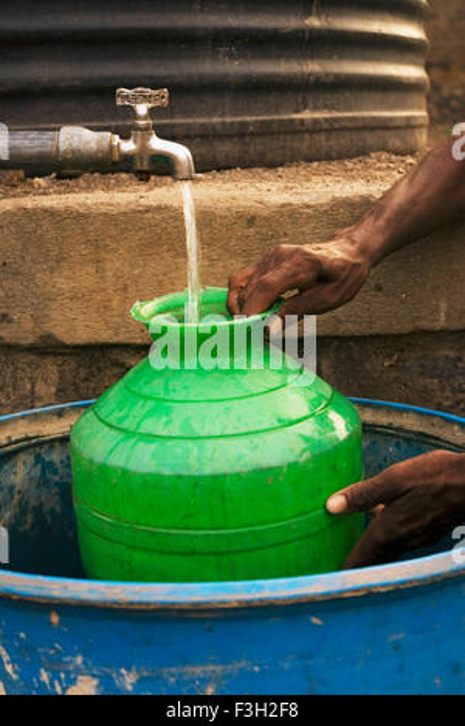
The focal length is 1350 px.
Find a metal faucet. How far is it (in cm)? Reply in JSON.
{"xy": [148, 135], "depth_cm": 146.1}
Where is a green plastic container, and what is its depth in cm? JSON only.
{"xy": [214, 459], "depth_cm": 128.9}
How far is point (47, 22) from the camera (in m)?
1.782
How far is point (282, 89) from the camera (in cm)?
187.0
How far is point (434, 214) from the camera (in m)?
1.674
